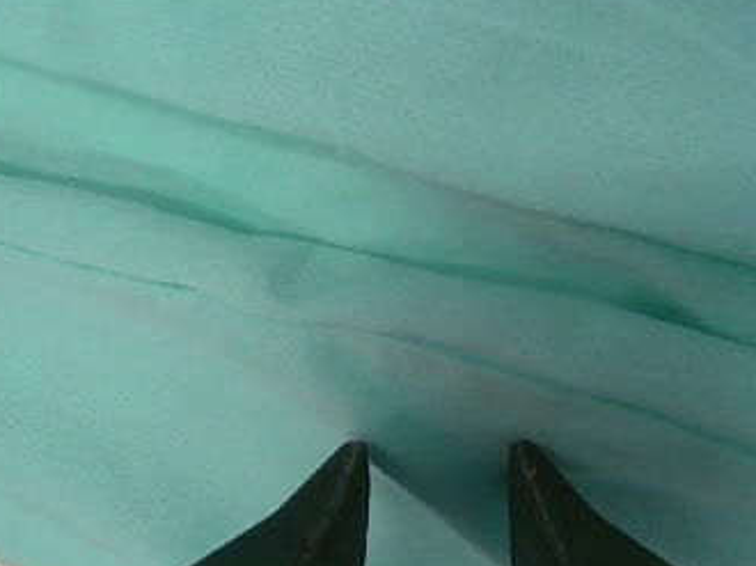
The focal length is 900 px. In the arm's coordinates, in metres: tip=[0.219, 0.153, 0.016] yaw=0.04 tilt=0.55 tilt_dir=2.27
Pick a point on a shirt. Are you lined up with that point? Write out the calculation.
Shirt: at (468, 200)
Going straight down, the gripper lands at: (442, 455)
Offset right in the picture ≈ 0.005 m
Offset up in the picture ≈ 0.044 m
Picture right, in the arm's axes = (cos(yaw), sin(yaw)) = (cos(0.04), sin(0.04)) = (0.999, 0.040)
Picture up, in the arm's axes = (-sin(yaw), cos(yaw)) = (-0.040, 0.999)
Move = offset right · picture right + offset up · picture up = 0.005 · (0.999, 0.040) + 0.044 · (-0.040, 0.999) = (0.003, 0.044) m
New position = tip + move = (0.219, 0.153) + (0.003, 0.044) = (0.222, 0.197) m
Length of the move = √(0.003² + 0.044²) = 0.044 m
Lined up (within 0.02 m)? 0.044 ≥ 0.02, so no
